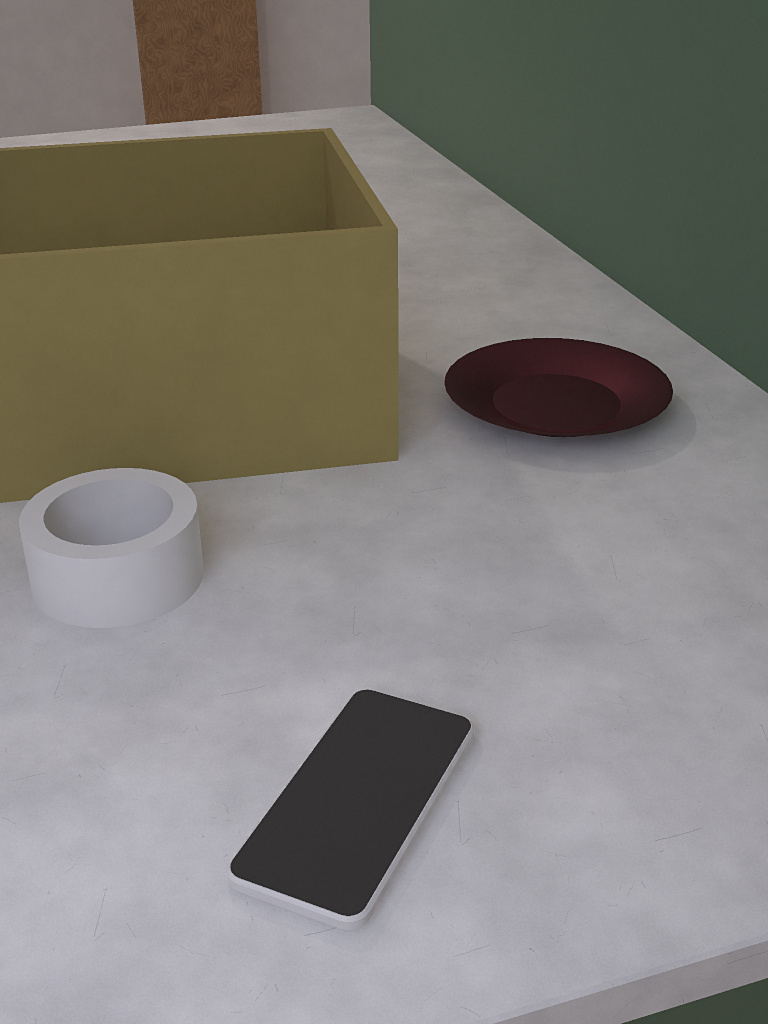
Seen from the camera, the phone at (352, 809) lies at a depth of 58.6 cm.
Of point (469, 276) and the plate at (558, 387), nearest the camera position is the plate at (558, 387).
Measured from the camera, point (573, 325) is 109.7 cm away.
